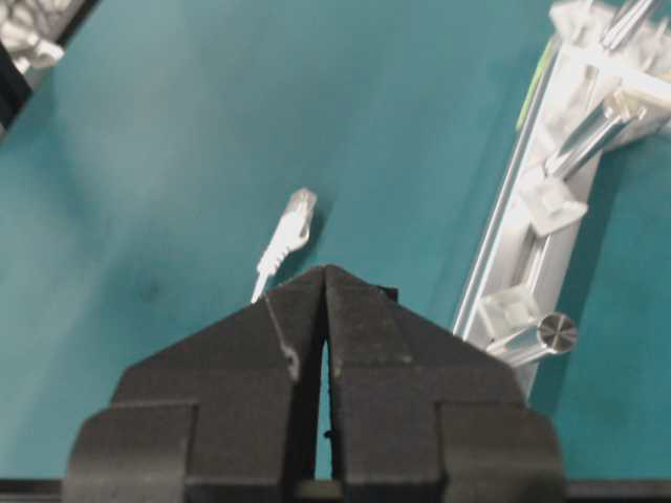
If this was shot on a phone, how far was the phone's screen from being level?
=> Roughly 21°.
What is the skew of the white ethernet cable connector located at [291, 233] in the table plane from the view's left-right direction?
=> Roughly 67°.
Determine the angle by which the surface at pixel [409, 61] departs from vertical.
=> Roughly 90°.
